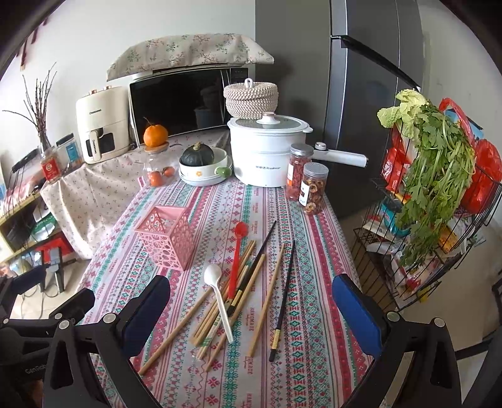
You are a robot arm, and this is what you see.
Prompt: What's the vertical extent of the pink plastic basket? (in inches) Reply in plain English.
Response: In this pose, the height of the pink plastic basket is 3.9 inches.

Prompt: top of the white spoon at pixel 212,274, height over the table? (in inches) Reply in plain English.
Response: The top of the white spoon at pixel 212,274 is 0.6 inches above the table.

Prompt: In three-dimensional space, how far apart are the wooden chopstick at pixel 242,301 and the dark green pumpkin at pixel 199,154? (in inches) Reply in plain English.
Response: Taking depth into account, the wooden chopstick at pixel 242,301 and the dark green pumpkin at pixel 199,154 are 16.5 inches apart.

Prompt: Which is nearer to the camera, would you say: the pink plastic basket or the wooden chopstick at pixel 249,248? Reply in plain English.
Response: The pink plastic basket and the wooden chopstick at pixel 249,248 differ in depth, and the closer of them is the pink plastic basket.

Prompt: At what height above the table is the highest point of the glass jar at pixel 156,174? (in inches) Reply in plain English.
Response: The top of the glass jar at pixel 156,174 is 5.2 inches above the table.

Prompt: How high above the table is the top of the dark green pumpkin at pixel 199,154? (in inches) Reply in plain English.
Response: The top of the dark green pumpkin at pixel 199,154 is 4.8 inches above the table.

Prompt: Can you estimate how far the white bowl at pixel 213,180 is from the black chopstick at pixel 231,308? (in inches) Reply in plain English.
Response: Taking depth into account, the black chopstick at pixel 231,308 and the white bowl at pixel 213,180 are 14.8 inches apart.

